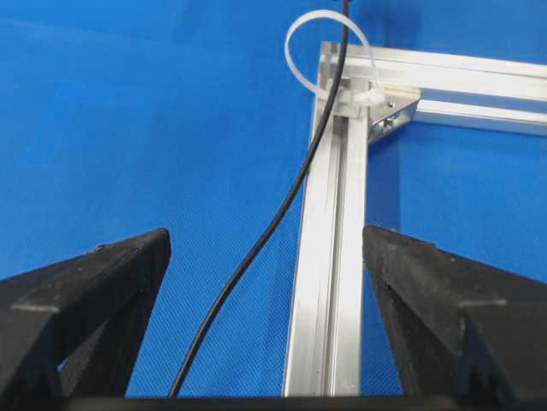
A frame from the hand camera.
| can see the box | no |
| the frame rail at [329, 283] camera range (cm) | 24 |
